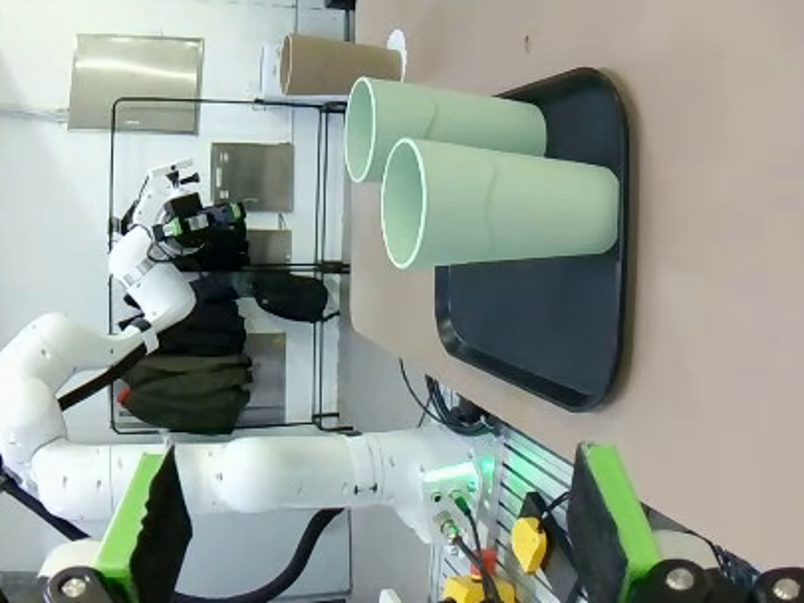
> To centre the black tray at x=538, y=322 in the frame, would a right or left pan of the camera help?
right
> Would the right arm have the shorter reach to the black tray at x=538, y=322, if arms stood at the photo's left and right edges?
yes
